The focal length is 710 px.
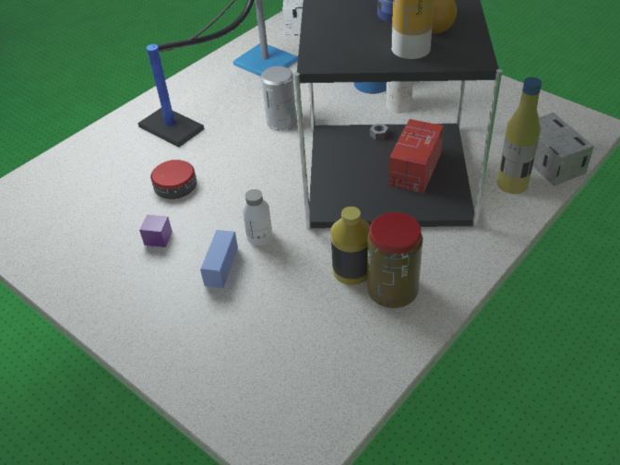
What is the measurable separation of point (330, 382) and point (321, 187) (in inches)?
16.57

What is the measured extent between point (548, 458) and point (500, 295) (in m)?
0.489

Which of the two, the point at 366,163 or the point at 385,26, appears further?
the point at 366,163

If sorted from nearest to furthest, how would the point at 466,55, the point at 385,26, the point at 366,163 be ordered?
1. the point at 466,55
2. the point at 385,26
3. the point at 366,163

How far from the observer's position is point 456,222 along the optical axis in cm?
127.8

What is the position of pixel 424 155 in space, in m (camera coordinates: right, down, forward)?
(0.211, -0.141, 1.296)

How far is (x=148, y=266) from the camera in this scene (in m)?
1.258

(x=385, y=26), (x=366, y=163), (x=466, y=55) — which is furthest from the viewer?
(x=366, y=163)

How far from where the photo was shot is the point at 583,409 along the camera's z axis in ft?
5.626

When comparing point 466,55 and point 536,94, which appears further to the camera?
point 536,94

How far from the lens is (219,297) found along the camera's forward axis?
1199mm

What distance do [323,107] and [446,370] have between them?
2.464ft

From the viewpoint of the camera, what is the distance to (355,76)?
1.066 meters

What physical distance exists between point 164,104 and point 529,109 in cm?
72.8

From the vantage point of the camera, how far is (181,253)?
4.185ft

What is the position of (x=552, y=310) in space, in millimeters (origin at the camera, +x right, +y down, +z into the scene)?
(667, 215, 1930)

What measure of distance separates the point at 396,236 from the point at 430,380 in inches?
32.75

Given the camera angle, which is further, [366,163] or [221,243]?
[366,163]

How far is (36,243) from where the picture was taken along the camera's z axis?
4.309 ft

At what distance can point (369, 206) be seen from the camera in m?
1.311

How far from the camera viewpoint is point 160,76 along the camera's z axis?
1.430m

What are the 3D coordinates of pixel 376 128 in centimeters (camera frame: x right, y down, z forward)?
(13.8, -21.4, 145.8)

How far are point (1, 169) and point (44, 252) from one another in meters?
1.347
